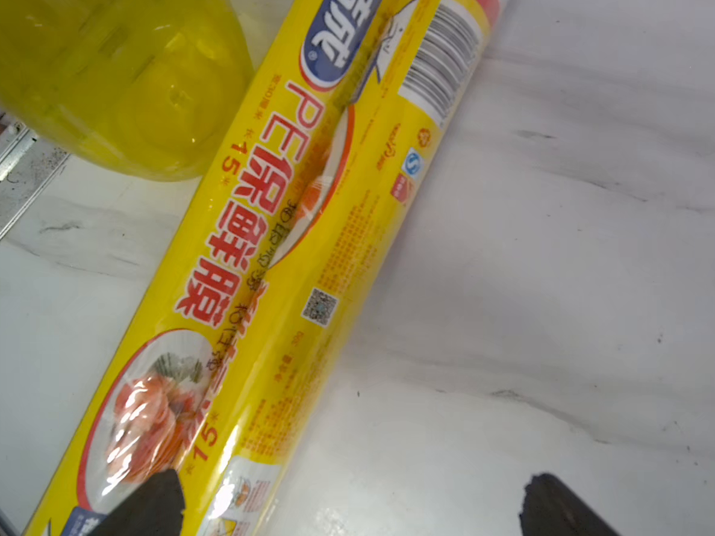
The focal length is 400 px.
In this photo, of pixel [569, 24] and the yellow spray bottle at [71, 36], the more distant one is pixel [569, 24].
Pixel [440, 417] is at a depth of 17.1 cm.
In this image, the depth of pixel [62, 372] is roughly 18.7 cm.
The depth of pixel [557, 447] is 16.6 cm.
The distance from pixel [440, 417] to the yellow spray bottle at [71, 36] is 17.8 cm.
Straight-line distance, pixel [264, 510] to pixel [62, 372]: 11.4 cm.
